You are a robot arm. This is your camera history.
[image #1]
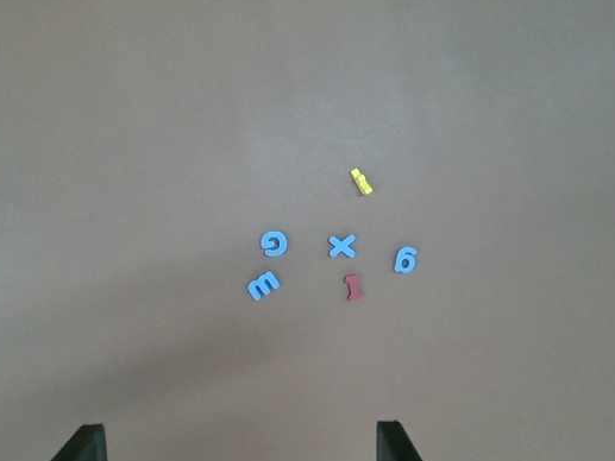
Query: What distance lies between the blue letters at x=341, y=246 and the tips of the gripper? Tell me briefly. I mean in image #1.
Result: The gap is 0.423 m.
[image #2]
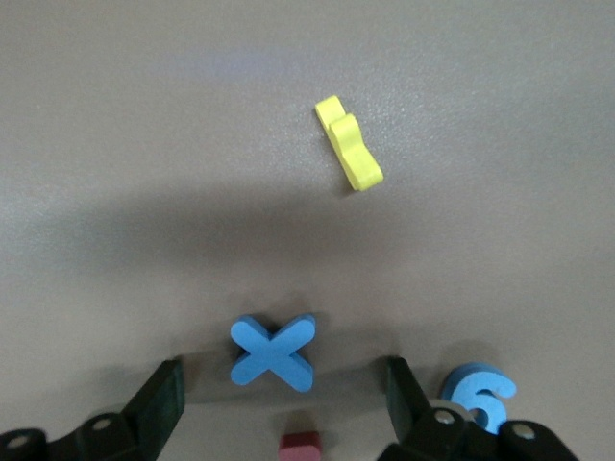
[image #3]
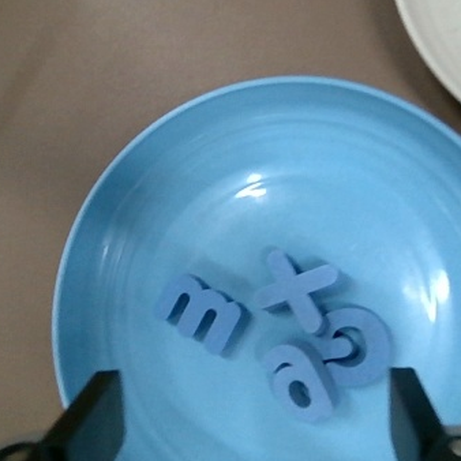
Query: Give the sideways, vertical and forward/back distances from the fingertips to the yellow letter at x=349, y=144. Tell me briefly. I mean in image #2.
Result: Looks like 0.023 m to the right, 0.092 m up and 0.036 m back.
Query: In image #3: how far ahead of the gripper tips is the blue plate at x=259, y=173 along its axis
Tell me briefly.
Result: Approximately 0.083 m.
